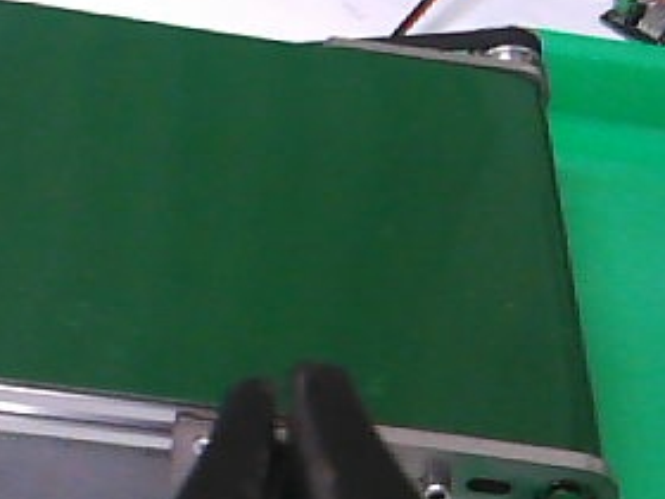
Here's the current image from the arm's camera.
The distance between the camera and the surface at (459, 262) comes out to 0.341 metres.
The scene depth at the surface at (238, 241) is 0.332 metres.
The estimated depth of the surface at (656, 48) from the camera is 0.483 metres.
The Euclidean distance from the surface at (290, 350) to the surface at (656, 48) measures 0.249 metres.
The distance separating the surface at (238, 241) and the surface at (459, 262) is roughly 0.064 metres.
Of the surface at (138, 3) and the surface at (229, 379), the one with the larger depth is the surface at (138, 3).
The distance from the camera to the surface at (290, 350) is 0.312 metres.
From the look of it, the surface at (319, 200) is 0.348 metres from the camera.
